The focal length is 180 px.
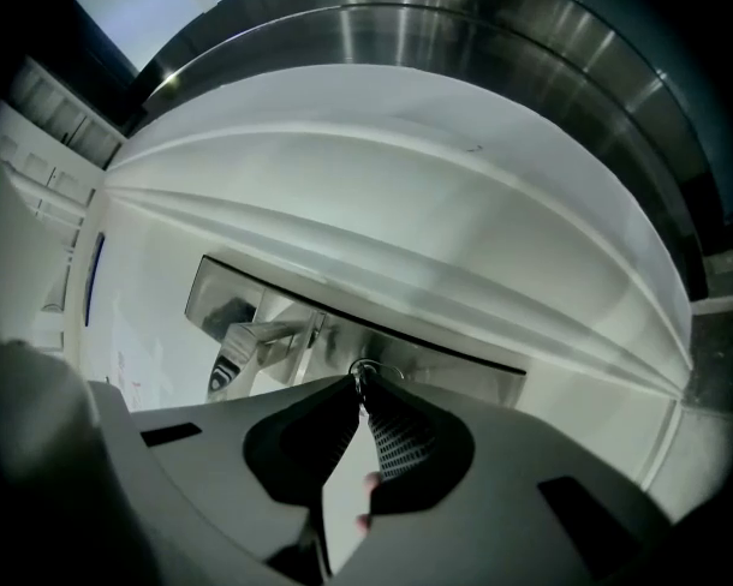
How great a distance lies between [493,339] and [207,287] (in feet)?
0.854

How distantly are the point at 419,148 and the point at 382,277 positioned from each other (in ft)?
0.308

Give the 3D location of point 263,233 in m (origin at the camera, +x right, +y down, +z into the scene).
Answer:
(-0.079, -0.045, 0.122)

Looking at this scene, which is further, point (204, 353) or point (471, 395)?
point (204, 353)

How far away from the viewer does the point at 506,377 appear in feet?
0.402

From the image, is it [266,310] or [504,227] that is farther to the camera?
[266,310]

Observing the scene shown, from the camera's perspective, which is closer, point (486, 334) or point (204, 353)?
point (486, 334)

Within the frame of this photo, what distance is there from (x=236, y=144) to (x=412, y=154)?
0.519 feet

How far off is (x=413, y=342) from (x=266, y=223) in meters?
0.145

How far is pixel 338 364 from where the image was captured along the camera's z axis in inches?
5.17

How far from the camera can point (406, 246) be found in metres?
0.109

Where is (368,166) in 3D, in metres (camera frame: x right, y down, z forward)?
(0.001, -0.084, 0.104)

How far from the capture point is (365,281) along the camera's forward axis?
11.6cm

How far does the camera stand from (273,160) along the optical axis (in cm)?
11.2

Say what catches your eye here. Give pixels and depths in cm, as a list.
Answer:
- door lock (458, 353): 12.9 cm

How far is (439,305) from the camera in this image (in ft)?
0.372

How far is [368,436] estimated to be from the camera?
0.132m

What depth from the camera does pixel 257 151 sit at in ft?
0.368
